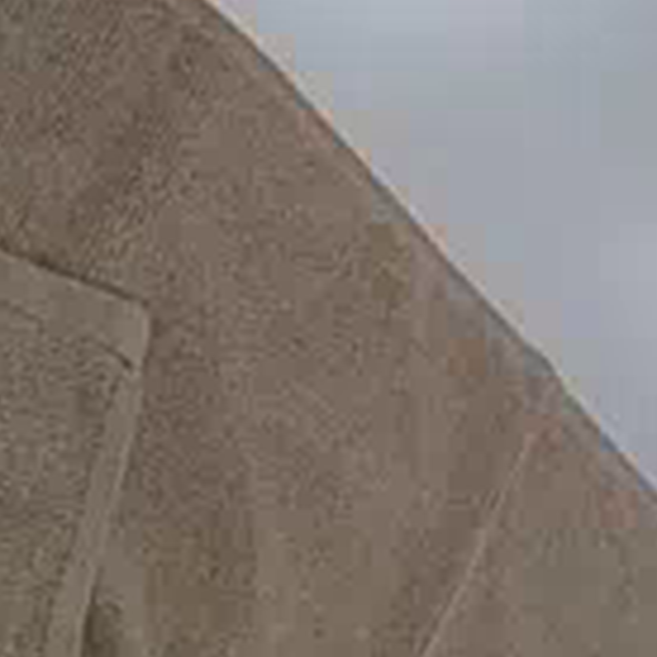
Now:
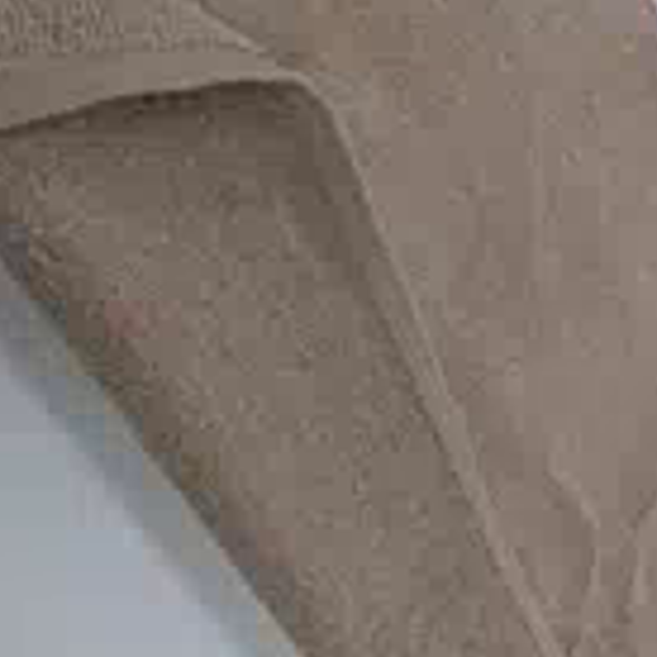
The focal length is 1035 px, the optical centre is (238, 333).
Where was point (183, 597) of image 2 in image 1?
out of view
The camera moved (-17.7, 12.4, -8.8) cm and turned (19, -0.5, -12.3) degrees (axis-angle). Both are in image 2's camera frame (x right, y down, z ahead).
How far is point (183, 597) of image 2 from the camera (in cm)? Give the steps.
Same point in image 1: out of view, so can't triangulate
Estimated depth ≈ 24.3 cm
